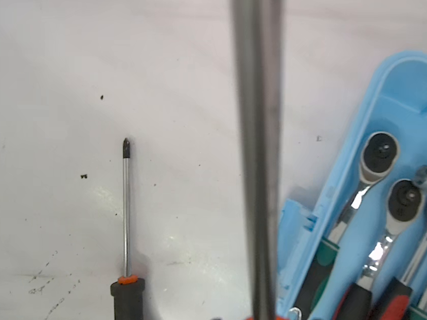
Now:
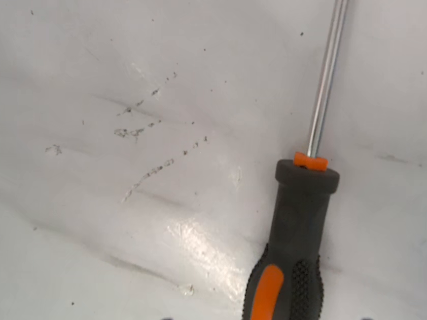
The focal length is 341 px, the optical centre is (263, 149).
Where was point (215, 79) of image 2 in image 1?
[77, 248]
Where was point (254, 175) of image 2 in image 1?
[108, 293]
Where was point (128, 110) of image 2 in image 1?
[34, 277]
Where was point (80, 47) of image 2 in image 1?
[3, 251]
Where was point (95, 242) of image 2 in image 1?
out of view
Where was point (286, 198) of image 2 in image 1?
[116, 303]
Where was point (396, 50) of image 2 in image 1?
[161, 210]
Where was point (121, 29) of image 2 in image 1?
[24, 236]
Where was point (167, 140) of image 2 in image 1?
[58, 288]
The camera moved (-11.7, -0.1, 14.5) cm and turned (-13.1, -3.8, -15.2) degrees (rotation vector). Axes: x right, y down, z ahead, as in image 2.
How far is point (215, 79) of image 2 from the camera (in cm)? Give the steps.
Match in image 1: (77, 248)
Lens distortion: small, but non-square pixels can throw off triangulation
Depth by eye ~ 14.5 cm
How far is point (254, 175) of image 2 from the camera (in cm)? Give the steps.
Match in image 1: (108, 293)
Lens distortion: small, but non-square pixels can throw off triangulation
Depth by eye ~ 14.9 cm
